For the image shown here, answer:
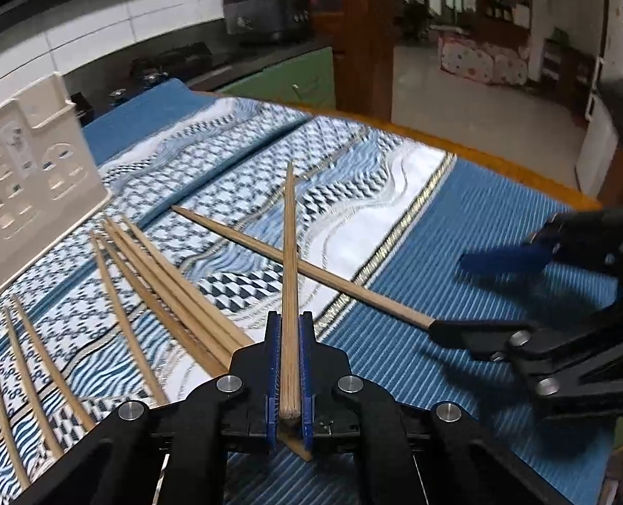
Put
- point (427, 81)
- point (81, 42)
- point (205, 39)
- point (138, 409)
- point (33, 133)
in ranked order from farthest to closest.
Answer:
point (427, 81)
point (205, 39)
point (81, 42)
point (33, 133)
point (138, 409)

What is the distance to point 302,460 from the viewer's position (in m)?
0.126

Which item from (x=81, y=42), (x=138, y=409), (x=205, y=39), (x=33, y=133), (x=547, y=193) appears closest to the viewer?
(x=138, y=409)

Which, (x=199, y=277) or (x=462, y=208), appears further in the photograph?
(x=462, y=208)

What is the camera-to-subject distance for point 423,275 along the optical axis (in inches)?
7.81

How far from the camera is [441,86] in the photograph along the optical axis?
289.0 centimetres

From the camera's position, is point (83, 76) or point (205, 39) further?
point (205, 39)

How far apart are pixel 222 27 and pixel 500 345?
4.965 ft

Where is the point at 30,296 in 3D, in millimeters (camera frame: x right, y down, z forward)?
(-236, 41, 189)

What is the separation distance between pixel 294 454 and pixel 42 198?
28.6cm

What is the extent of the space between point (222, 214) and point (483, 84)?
3996mm

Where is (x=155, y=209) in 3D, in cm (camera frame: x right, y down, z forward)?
(-13.5, -3.7, 25.3)

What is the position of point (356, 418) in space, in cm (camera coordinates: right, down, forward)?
(1.1, 3.9, 6.7)

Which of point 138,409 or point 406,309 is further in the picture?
point 406,309

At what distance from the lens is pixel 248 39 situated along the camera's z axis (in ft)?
3.065

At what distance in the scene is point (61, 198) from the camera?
0.741 feet

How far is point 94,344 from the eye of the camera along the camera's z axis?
166mm

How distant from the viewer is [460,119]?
7.517 feet

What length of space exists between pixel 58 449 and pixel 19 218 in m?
0.202

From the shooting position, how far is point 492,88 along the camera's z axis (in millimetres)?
2914

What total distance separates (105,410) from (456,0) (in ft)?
17.430

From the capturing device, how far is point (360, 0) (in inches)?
34.73

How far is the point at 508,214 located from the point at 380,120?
201 millimetres
